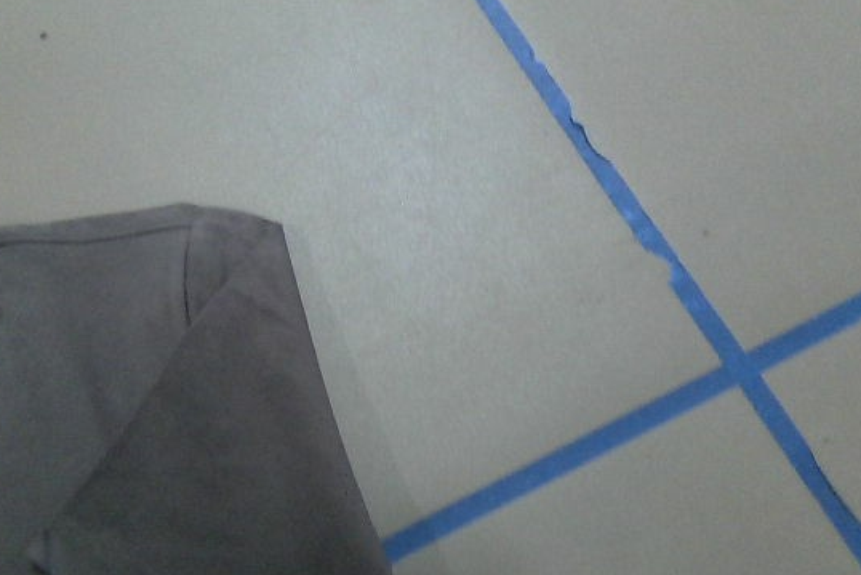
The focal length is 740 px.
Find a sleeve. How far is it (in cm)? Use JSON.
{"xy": [216, 538], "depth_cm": 29.3}
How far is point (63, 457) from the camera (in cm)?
31.6
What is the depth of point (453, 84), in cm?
36.1
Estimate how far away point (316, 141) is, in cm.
35.8
